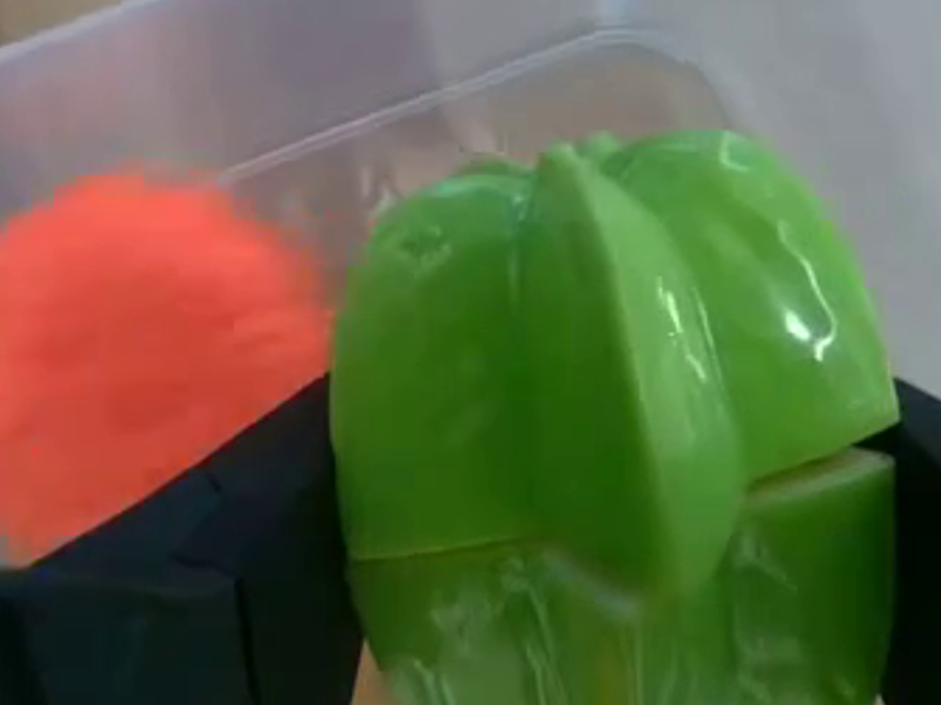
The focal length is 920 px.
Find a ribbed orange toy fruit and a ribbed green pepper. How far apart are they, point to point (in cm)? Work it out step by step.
Ribbed orange toy fruit: at (131, 317), depth ≈ 14.0 cm
Ribbed green pepper: at (612, 382), depth ≈ 7.2 cm
Difference across the image ≈ 6.7 cm
Depth difference = 14.0 - 7.2 = 6.8 cm
Straight-line distance = √(difference across the image² + depth difference²) = √(6.7² + 6.8²) = 9.5 cm
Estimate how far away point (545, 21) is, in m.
0.15
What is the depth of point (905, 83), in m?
0.15
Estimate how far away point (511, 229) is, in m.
0.08
